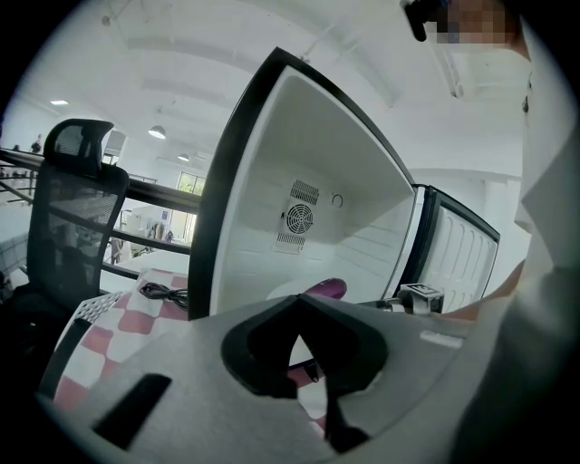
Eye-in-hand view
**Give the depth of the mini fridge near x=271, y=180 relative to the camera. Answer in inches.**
Around 12.4 in

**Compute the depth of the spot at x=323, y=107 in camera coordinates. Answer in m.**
Around 0.138 m

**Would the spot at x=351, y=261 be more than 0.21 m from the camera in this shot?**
Yes

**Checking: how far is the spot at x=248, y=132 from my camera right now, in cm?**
Around 9.8 cm

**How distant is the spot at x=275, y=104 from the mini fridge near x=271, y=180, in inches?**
Around 8.4 in

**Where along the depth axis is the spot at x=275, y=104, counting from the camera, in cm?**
Around 10.4 cm

